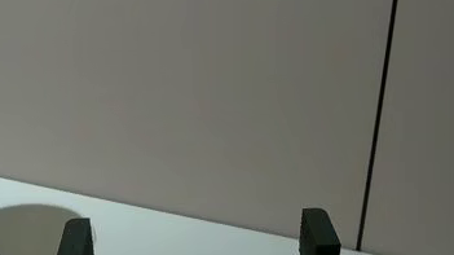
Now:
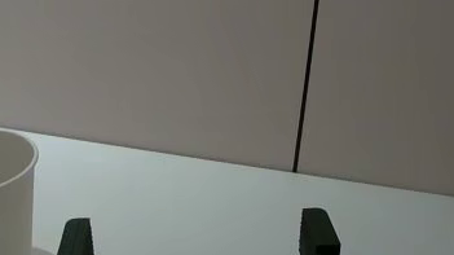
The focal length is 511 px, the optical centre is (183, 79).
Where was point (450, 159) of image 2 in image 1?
out of view
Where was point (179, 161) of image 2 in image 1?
[231, 232]
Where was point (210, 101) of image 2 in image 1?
[265, 170]
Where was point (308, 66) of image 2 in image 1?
[372, 138]
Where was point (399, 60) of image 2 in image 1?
out of view
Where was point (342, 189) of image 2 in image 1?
out of view
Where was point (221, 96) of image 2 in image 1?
[278, 165]
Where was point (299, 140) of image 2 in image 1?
[361, 215]
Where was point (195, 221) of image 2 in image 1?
out of view
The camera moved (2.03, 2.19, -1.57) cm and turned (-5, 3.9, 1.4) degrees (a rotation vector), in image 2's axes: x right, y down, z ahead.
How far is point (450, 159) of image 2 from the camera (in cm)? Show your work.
Match in image 1: out of view, so can't triangulate
Depth by eye ≈ 49.4 cm
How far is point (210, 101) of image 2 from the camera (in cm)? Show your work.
Match in image 1: (265, 170)
Lens distortion: small
Without the rotation = (265, 170) rotated by (5, -3.9, -1.4) degrees = (231, 122)
Disparity in x = 231 - 210 = 21 px
Pixels from centre = 231 - 183 = 48 px
Depth = (focal length · move right - pixels from centre · move ahead) / disparity = (511 · 2.03 - 48 · (-1.57)) / 21 = (1037.33 - (-75.36)) / 21 = 1112.69 / 21 = 53.0 cm
